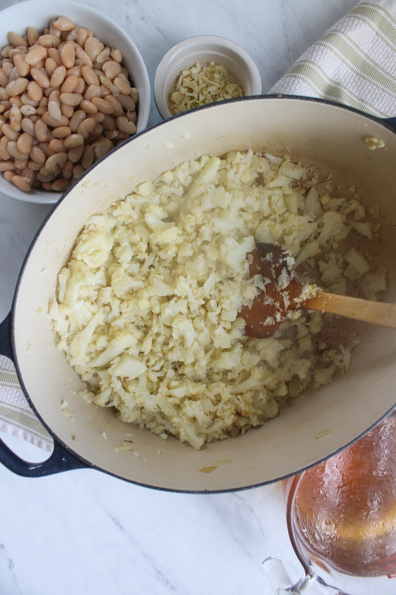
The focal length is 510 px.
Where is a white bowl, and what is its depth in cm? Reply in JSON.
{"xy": [203, 56], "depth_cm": 45.2}
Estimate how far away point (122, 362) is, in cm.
40.5
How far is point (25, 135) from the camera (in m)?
0.42
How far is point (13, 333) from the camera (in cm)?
34.7
